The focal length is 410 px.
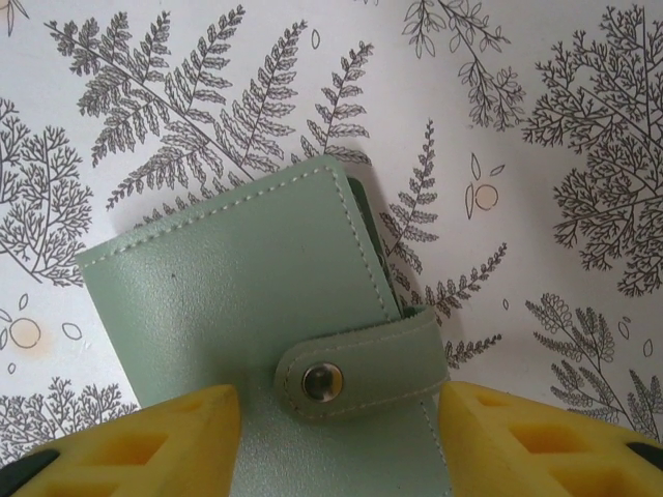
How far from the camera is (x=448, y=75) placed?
0.386ft

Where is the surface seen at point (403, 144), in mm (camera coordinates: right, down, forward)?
(20, -30, 119)

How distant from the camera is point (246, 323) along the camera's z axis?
10.1cm

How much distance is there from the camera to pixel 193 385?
10.2 cm

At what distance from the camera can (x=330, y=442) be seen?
0.342 ft

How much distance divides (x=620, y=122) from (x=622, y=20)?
0.030m

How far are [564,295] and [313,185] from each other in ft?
0.282

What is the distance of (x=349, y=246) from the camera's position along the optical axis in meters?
0.100

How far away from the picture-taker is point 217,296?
0.100 m

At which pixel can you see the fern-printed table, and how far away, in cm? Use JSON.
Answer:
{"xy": [539, 124], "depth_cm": 12.0}

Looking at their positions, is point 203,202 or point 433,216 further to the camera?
point 433,216

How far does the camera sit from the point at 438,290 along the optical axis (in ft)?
0.403

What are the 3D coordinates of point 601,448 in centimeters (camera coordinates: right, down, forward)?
(4.1, 3.1, 6.2)

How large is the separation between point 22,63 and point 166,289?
79 millimetres

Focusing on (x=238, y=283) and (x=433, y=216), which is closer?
(x=238, y=283)

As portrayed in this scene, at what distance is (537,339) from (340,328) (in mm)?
67

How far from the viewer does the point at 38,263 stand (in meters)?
0.118
